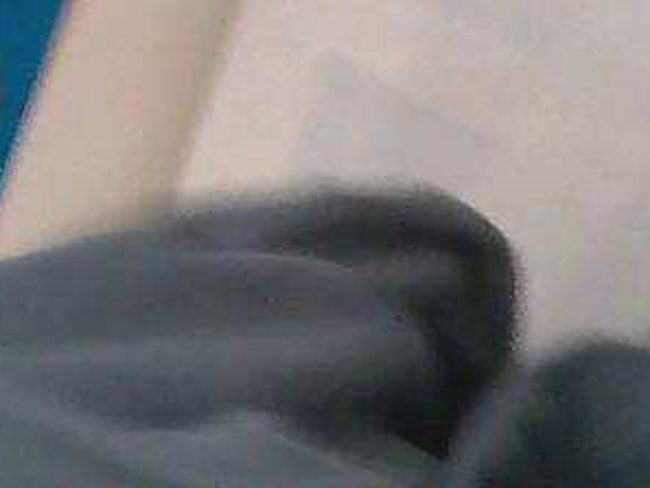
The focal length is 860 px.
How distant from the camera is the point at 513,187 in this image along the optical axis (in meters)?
0.349

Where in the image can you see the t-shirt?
(200,394)

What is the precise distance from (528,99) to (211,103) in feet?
1.408

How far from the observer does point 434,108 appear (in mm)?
423

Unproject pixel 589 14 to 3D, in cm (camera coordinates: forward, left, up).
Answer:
(34.2, -10.6, 9.2)

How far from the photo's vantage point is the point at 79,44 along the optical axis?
2.503 ft

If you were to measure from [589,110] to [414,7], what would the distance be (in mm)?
177

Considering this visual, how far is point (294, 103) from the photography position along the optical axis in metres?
0.583

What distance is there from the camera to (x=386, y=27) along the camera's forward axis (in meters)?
0.496

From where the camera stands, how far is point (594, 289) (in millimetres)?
293

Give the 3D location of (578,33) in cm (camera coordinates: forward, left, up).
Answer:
(34.4, -10.2, 8.4)

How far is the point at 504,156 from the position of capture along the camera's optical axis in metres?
0.361

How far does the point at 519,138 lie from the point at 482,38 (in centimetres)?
7.2

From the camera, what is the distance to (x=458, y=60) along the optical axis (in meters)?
0.417
